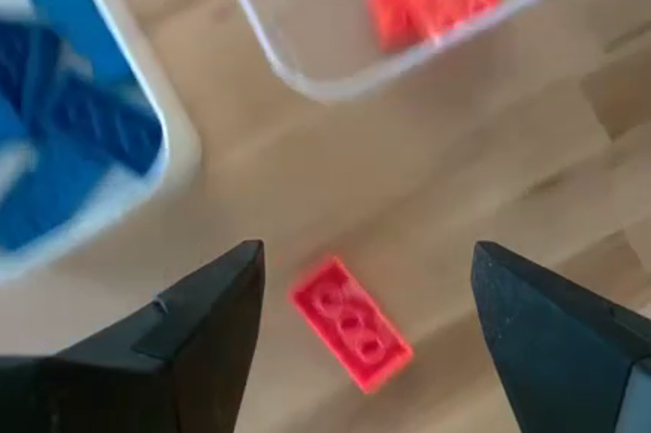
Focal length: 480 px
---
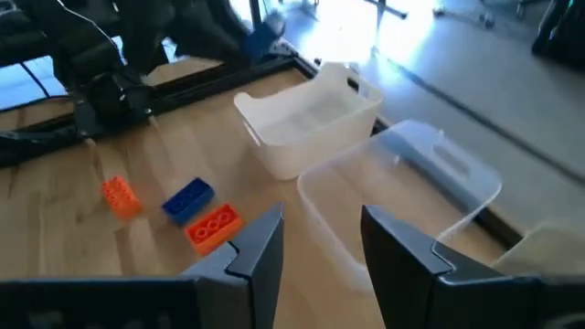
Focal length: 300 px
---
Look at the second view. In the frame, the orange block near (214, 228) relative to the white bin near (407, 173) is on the left.
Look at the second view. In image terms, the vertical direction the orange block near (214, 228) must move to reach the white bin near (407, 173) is up.
